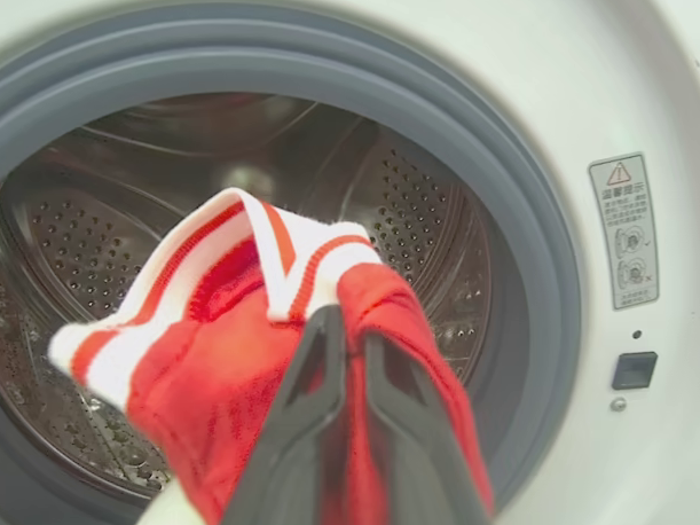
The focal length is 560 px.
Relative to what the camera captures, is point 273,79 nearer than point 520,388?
Yes

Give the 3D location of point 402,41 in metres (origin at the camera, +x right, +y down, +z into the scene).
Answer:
(0.021, -0.087, 0.226)

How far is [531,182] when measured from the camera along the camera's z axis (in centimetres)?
25.4

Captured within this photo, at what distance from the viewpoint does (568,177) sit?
0.257 metres

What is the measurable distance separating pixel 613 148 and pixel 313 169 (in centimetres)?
41.9

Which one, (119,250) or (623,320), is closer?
(623,320)

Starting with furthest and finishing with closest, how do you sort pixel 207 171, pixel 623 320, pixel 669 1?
pixel 207 171 → pixel 623 320 → pixel 669 1

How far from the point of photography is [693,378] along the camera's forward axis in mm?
303

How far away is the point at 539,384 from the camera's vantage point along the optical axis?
0.986 ft

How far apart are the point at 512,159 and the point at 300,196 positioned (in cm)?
41.9

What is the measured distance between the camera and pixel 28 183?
0.594m

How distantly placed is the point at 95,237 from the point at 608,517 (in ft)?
1.857

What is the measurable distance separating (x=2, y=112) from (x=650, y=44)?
254 millimetres

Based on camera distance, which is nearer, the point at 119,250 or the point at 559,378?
the point at 559,378

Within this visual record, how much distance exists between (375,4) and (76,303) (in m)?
0.564

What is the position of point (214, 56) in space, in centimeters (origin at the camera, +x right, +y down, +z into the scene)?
(-5.0, -7.7, 21.5)

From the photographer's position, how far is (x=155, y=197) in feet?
2.013

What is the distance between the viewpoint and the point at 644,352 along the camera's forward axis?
30.4cm

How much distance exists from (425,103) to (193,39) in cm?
9.2

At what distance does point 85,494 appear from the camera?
371 millimetres

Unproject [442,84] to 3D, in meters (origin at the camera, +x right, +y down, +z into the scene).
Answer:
(0.037, -0.072, 0.231)

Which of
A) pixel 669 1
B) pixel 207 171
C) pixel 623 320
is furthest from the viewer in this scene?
pixel 207 171

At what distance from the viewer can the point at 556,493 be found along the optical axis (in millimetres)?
337
